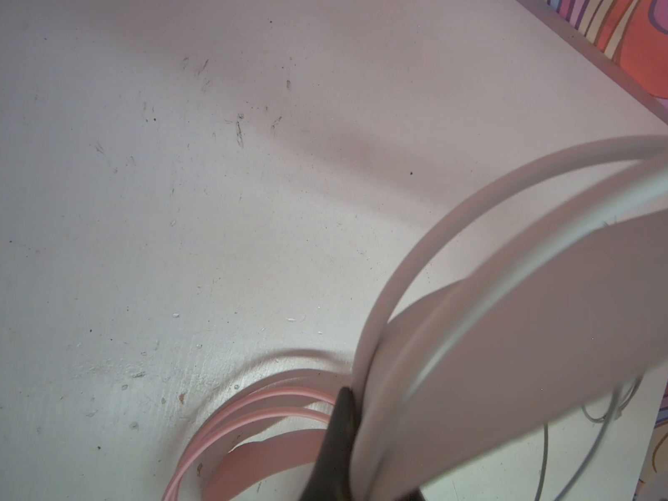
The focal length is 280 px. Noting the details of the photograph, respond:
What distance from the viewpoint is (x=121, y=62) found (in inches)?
7.59

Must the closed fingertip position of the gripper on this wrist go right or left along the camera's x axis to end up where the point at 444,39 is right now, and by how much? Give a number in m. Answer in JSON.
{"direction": "right", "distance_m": 0.097}

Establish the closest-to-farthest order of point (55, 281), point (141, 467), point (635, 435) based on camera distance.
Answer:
point (55, 281) < point (141, 467) < point (635, 435)

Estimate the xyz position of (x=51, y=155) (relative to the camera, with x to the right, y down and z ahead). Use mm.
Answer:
(-175, -56, 191)

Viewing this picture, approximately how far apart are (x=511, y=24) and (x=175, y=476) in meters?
0.48

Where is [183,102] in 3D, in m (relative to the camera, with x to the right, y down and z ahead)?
(-0.105, -0.097, 0.205)

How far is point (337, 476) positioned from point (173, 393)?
22.0 cm

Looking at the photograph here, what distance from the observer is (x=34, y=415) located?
21.0 centimetres

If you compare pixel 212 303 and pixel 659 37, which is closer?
pixel 212 303

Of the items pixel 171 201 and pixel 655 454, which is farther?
pixel 655 454

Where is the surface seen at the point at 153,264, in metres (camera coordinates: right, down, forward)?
(-0.130, 0.009, 0.215)

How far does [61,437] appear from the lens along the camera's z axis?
0.22 m

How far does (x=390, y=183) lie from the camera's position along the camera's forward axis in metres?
0.26

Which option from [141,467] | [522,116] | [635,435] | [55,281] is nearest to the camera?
[55,281]

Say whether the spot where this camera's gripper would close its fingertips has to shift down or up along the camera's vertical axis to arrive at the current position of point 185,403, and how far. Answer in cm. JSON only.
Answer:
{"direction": "down", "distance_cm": 6.4}

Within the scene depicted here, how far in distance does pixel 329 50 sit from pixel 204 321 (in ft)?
0.74

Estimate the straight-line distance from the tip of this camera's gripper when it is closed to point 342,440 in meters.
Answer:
0.03

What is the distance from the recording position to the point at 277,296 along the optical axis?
244 mm

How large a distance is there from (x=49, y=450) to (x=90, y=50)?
253 mm

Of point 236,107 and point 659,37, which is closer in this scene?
point 236,107

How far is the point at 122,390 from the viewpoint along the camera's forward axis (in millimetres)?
222

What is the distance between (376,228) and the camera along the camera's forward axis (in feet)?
0.86

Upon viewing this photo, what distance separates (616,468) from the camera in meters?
0.46

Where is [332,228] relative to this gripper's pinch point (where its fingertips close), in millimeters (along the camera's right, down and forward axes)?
(-7, -67, 155)

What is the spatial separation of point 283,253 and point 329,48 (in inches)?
6.35

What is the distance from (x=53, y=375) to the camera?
209 millimetres
